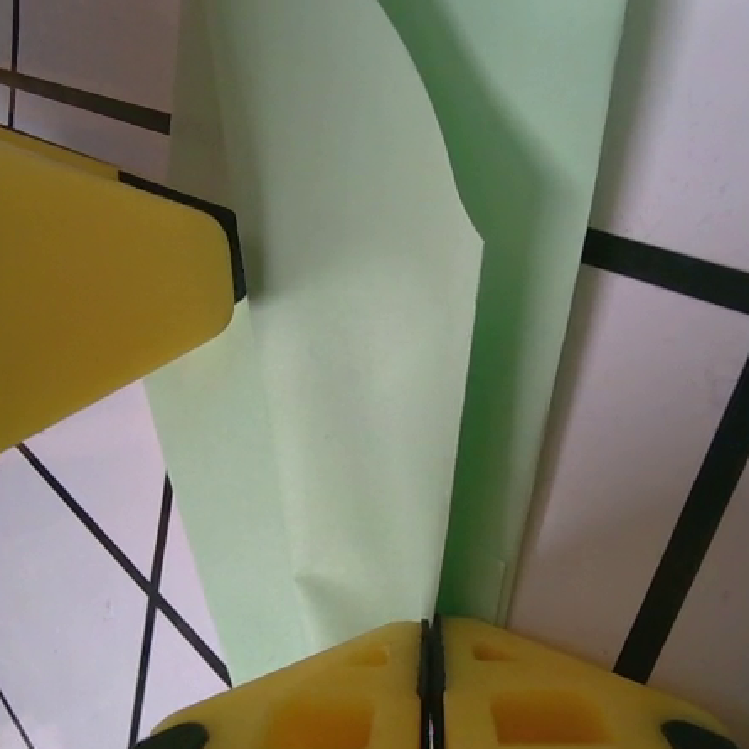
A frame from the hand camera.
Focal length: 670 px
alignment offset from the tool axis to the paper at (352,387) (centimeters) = left: 1.2 and up: 3.3
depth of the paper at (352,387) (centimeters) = 9.6
